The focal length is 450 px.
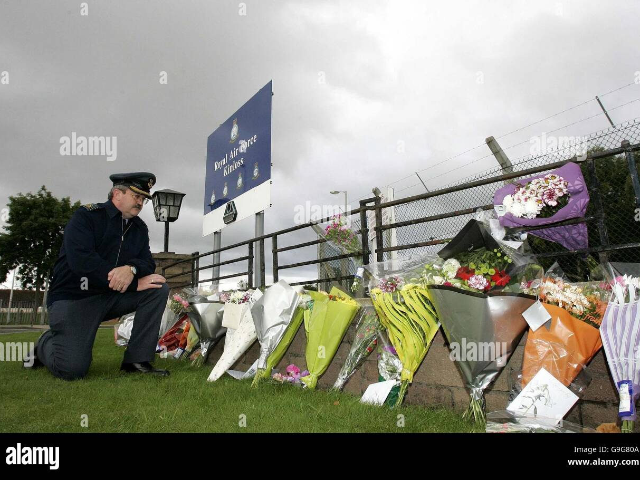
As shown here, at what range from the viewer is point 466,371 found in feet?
7.44

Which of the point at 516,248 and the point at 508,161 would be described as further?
the point at 508,161

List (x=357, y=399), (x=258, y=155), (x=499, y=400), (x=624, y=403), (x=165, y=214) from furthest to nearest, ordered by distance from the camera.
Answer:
(x=165, y=214), (x=258, y=155), (x=357, y=399), (x=499, y=400), (x=624, y=403)

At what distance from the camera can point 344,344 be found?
318 cm

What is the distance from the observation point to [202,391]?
10.2 ft

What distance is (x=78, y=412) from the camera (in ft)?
8.12

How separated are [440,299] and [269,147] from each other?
18.1ft

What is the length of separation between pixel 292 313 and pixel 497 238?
1.64 metres

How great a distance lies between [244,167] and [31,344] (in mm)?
4500

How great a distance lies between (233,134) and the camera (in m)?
8.82

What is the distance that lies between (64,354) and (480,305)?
3157mm

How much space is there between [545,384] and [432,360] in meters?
0.63

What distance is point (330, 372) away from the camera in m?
3.23

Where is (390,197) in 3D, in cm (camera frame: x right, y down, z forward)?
(115, -70, 731)

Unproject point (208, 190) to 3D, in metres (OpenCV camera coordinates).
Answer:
(-2.48, -1.11, 9.97)

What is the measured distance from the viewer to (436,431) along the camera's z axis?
2.09m

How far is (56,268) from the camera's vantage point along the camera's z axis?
12.3 ft

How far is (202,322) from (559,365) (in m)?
3.46

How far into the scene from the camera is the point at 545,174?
10.6ft

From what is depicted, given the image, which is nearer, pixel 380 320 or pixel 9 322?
pixel 380 320

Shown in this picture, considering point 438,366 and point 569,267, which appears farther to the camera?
point 569,267

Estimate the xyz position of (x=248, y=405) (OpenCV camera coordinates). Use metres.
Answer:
(-0.42, 0.99, 2.66)

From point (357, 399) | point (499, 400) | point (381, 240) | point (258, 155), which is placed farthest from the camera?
point (258, 155)
